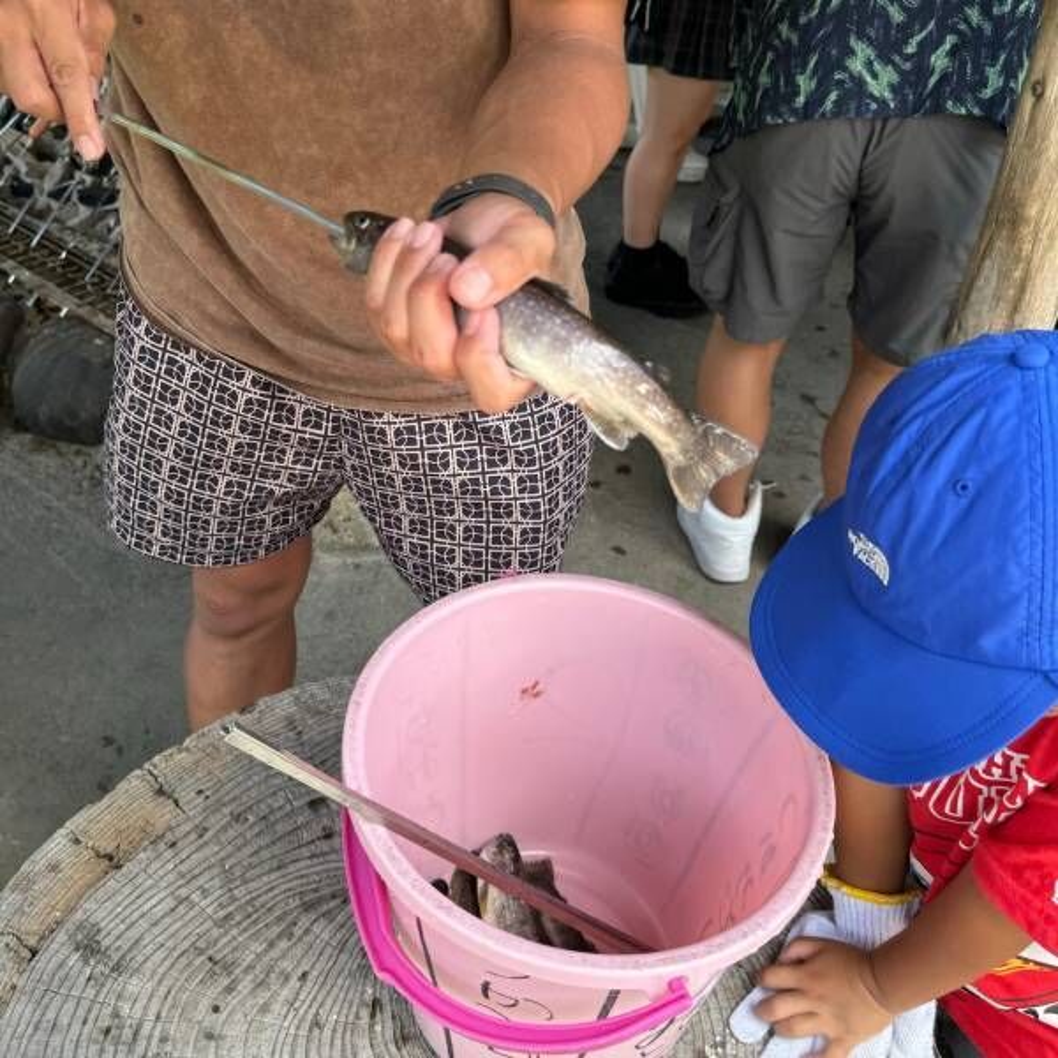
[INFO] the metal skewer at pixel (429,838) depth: 100 centimetres
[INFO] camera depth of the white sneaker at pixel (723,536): 197 centimetres
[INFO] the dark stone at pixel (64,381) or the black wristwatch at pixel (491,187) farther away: the dark stone
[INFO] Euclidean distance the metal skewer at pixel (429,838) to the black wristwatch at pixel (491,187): 36 centimetres
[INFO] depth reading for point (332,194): 110 centimetres
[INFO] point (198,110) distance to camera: 109 centimetres
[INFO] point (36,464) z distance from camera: 208 centimetres
